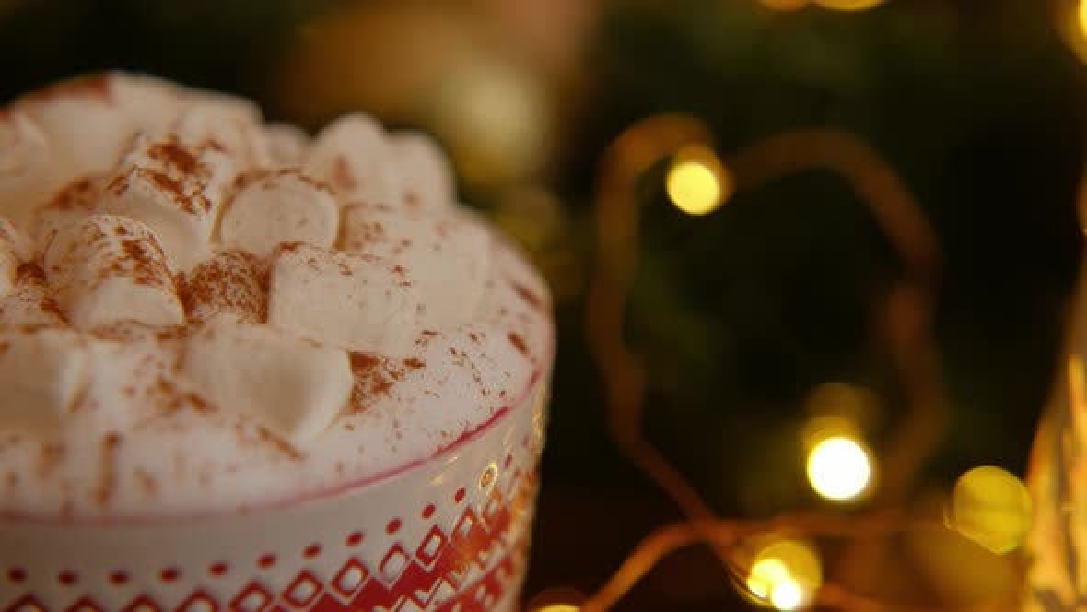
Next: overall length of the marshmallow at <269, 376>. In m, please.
0.014 m.
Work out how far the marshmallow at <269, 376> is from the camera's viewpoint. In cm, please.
13.9 cm.
